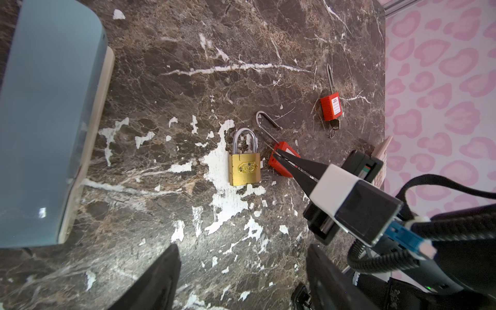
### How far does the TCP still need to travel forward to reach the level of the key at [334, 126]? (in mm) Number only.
299

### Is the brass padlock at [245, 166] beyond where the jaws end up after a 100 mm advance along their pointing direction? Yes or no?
yes

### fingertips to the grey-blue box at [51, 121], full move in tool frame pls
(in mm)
left by 108 / up by 59 / forward by 37

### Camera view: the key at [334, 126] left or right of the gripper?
right

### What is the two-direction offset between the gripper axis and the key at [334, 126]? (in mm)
right by 207 / down by 29

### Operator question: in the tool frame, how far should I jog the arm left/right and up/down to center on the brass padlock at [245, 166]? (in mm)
right by 8 / down by 29

